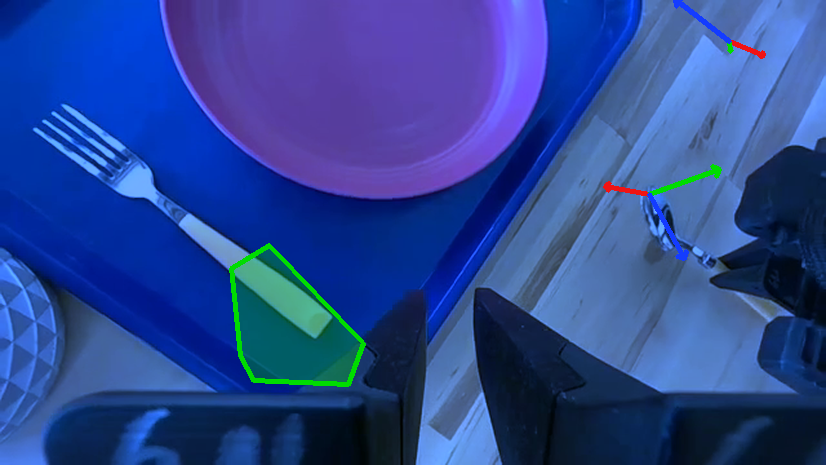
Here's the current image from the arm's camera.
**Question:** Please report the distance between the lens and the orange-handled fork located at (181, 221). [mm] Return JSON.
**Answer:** {"estimate_mm": 257}

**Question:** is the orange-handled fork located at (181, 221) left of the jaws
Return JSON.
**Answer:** {"estimate": true}

